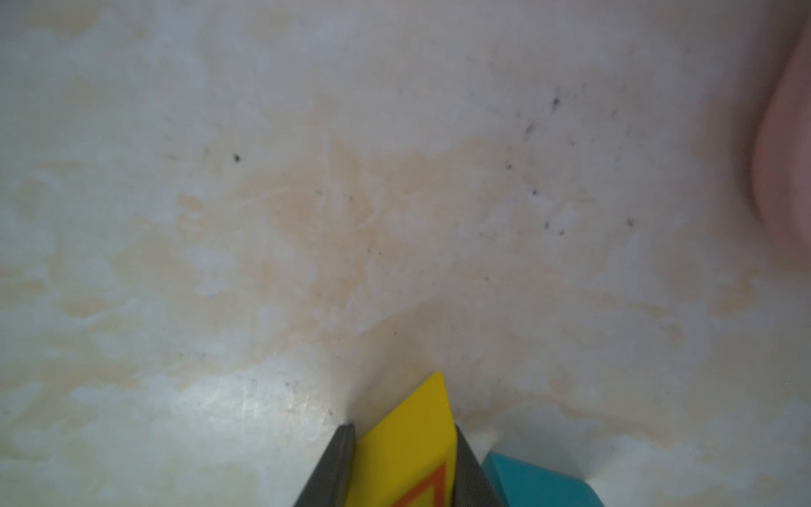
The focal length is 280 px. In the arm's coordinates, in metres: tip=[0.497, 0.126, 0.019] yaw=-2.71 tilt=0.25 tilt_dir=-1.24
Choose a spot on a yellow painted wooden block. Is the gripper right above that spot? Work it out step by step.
Yellow painted wooden block: at (409, 438)
Where the gripper would land: (401, 431)
Gap right in the picture ≈ 0.002 m
Gap up in the picture ≈ 0.008 m, after correcting for the viewing angle (in raw pixels, the point is below the landing spot)
Picture right, in the arm's axes = (cos(yaw), sin(yaw)) = (cos(-2.71), sin(-2.71)) = (-0.908, -0.418)
Picture up, in the arm's axes = (-sin(yaw), cos(yaw)) = (0.418, -0.908)
Move = gap right · picture right + gap up · picture up = 0.002 · (-0.908, -0.418) + 0.008 · (0.418, -0.908) = (0.002, -0.008) m
Goal = tip + move = (0.497, 0.126) + (0.002, -0.008) = (0.499, 0.118) m
Distance to move = √(0.002² + (-0.008)²) = 0.008 m
Lined up (within 0.02 m)? 0.008 < 0.02, so yes
